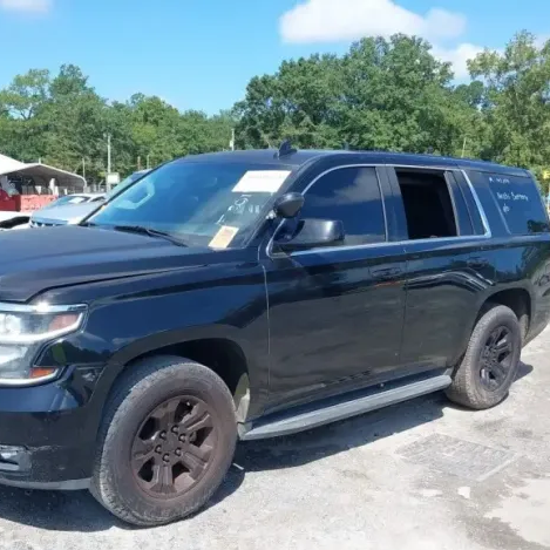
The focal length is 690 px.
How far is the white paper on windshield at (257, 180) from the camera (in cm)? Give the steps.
Edges: (231, 191), (290, 171)
True size ~ 38.2 cm
Size in pixels = sqrt((290 - 231)**2 + (191 - 171)**2) = 62 px
Depth = focal length * true size / size in pixels = 690 * 38.2 / 62 = 425.1 cm
